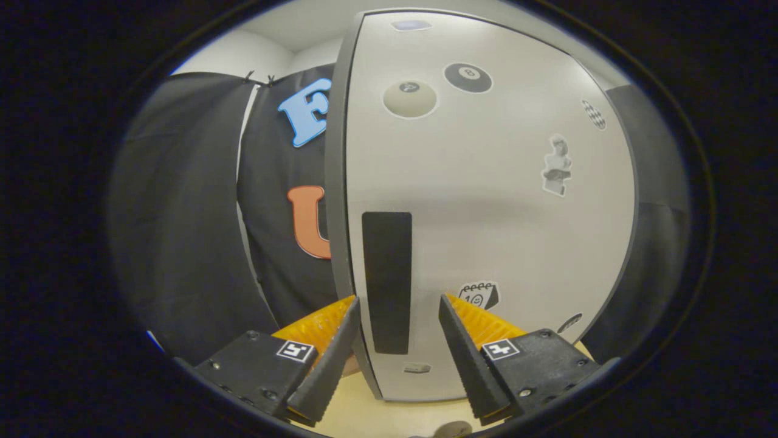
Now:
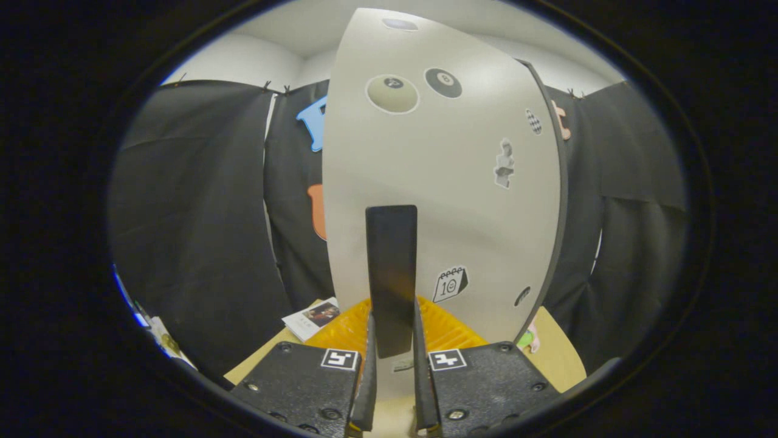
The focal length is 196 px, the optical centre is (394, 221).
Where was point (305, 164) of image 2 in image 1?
[285, 162]
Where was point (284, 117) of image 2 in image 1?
[265, 109]
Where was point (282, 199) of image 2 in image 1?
[259, 204]
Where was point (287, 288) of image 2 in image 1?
[272, 308]
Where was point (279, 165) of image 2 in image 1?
[257, 164]
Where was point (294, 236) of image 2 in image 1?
[274, 249]
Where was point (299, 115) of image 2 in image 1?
[281, 106]
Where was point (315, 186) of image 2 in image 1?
[298, 189]
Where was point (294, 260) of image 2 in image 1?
[276, 276]
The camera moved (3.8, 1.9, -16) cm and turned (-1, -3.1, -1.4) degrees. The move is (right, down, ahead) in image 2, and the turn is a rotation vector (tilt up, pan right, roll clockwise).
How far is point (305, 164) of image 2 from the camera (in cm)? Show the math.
In image 1: (285, 162)
Lens distortion: too large to triangulate
Estimated depth ≈ 83.9 cm
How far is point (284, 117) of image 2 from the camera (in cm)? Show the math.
In image 1: (265, 109)
Lens distortion: too large to triangulate
Estimated depth ≈ 82.4 cm
